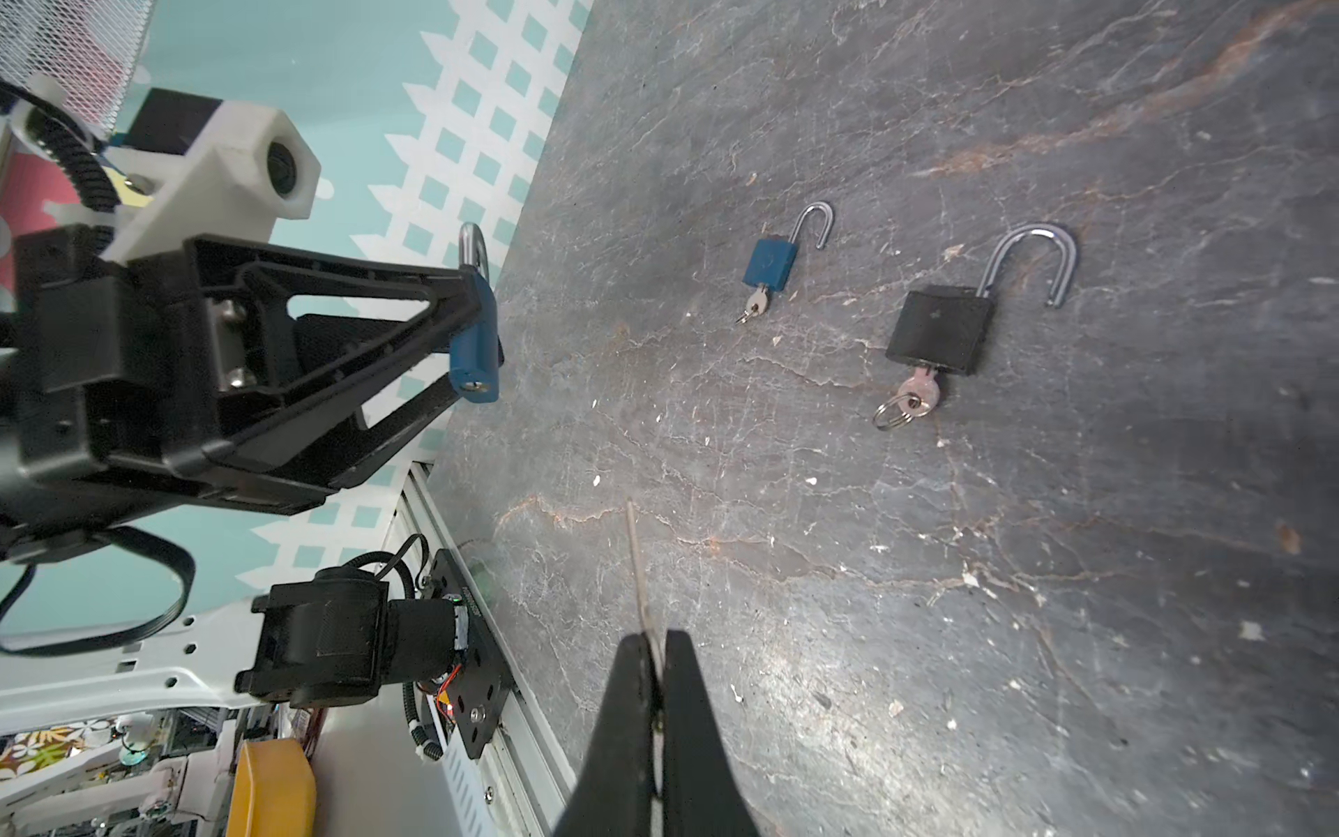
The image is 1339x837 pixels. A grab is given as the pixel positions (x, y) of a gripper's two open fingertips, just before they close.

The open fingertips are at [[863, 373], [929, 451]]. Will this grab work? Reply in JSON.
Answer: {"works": true}

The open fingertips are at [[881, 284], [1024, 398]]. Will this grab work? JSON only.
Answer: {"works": true}

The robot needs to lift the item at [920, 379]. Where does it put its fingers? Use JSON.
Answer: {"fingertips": [[900, 287], [1012, 376]]}

